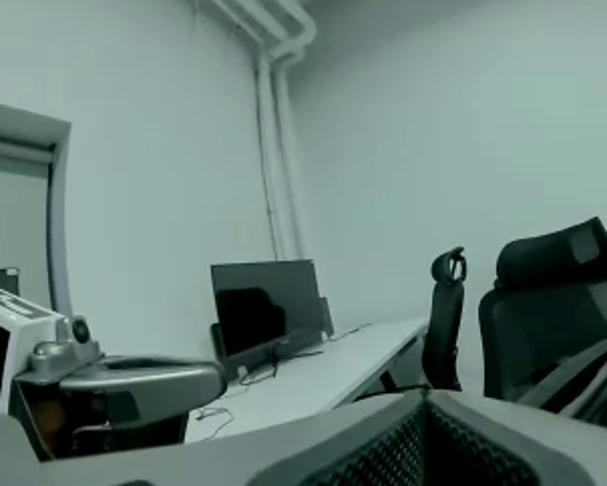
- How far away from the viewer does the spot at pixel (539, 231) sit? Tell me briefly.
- Around 140cm.
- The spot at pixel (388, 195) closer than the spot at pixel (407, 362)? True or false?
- false
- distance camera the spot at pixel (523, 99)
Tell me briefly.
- 145cm from the camera.
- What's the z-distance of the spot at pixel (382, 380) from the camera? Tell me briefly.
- That's 156cm.
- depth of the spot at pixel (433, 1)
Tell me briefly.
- Approximately 183cm.
